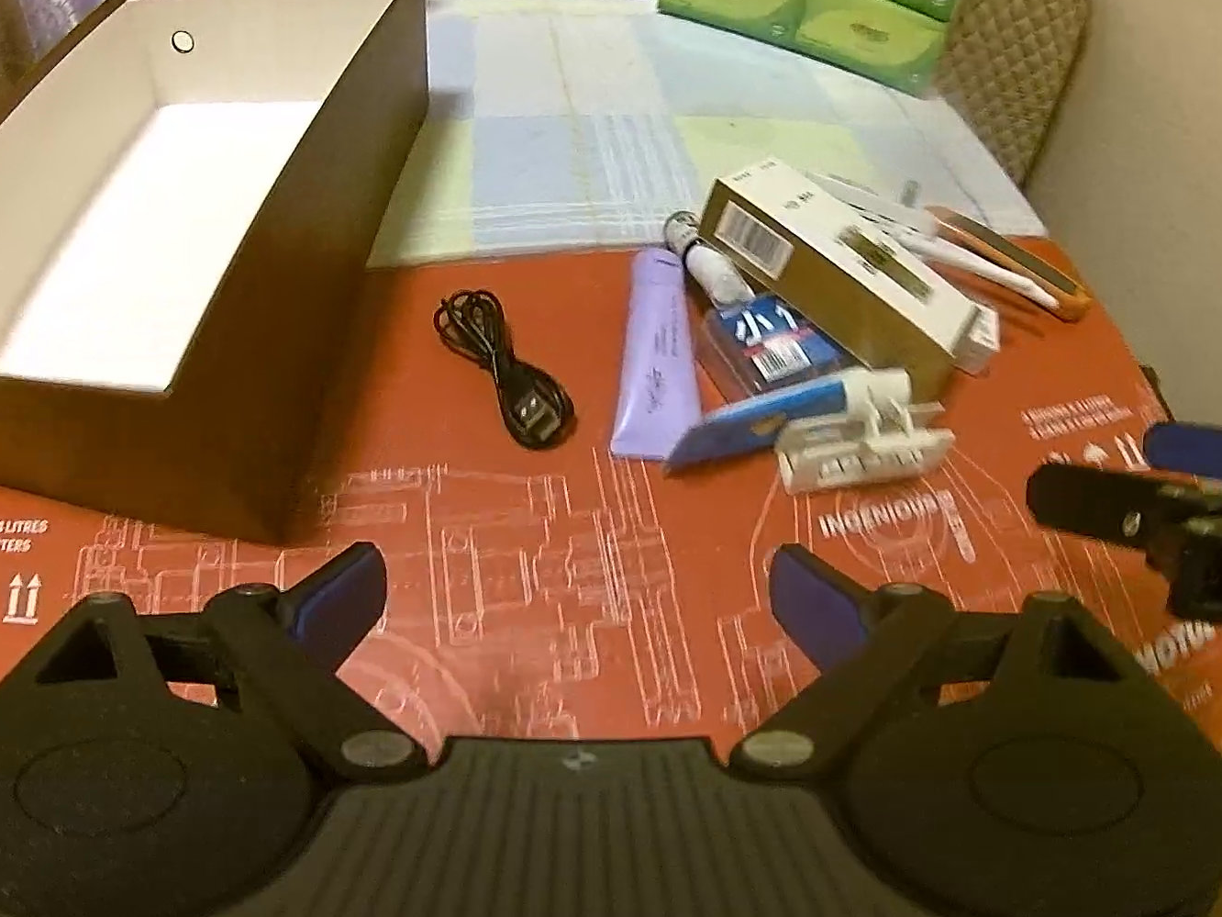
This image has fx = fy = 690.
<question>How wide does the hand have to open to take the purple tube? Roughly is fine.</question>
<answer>3 centimeters</answer>
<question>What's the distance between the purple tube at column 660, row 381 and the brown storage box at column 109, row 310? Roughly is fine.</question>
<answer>32 centimeters</answer>
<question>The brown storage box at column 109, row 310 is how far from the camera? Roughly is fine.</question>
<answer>34 centimeters</answer>
